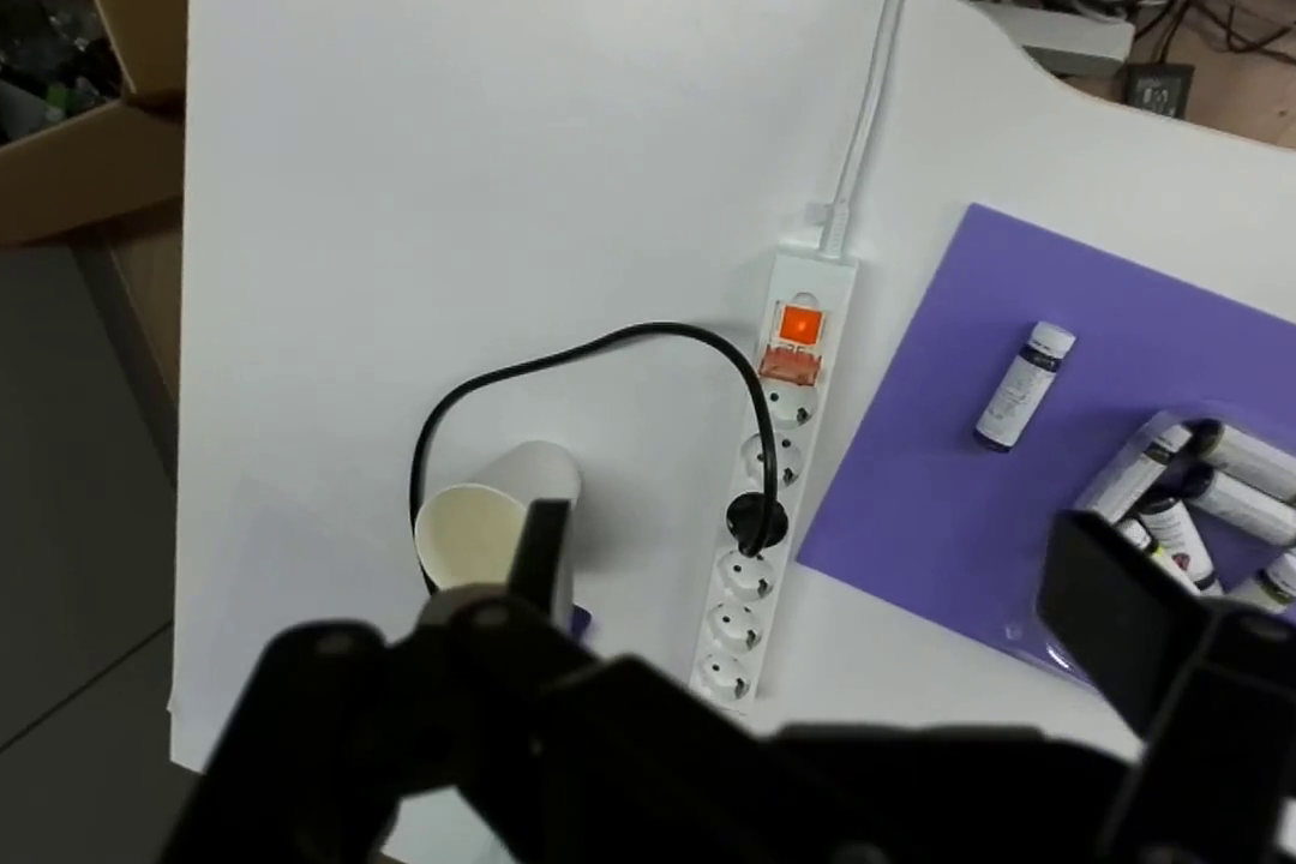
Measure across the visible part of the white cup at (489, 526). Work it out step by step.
Physical size ≈ 12.2 cm
Opposite edges: (422, 566), (578, 474)
Size in pixels = √((578 − 422)² + (566 − 474)²) = 181 px
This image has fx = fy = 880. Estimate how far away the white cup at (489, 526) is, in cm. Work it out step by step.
Distance = focal length × physical size / size in pixels = 880 × 12.2 / 181 = 59.3 cm
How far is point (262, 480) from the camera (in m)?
0.708
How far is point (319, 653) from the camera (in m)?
0.104
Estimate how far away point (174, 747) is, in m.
0.855
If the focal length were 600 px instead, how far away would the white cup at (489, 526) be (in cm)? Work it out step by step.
Distance = focal length × physical size / size in pixels = 600 × 12.2 / 181 = 40.4 cm
